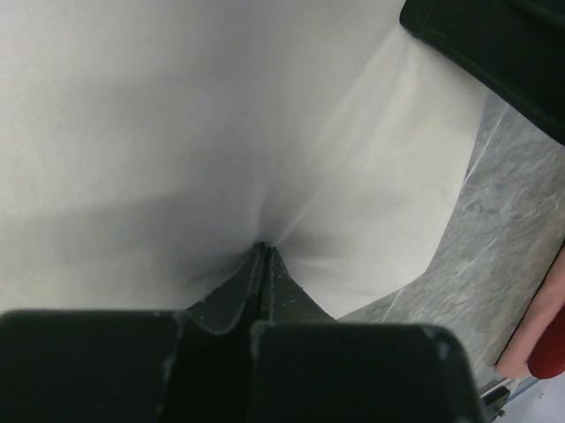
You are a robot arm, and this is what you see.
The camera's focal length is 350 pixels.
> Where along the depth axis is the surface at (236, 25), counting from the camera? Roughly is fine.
Approx. 116 mm.
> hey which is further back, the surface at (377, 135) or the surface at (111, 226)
The surface at (377, 135).
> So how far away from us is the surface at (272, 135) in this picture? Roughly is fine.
Approx. 142 mm.
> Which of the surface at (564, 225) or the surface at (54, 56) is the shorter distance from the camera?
The surface at (54, 56).
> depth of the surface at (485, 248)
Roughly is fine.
Approx. 276 mm.
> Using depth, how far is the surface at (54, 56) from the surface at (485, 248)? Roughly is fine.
Approx. 300 mm.
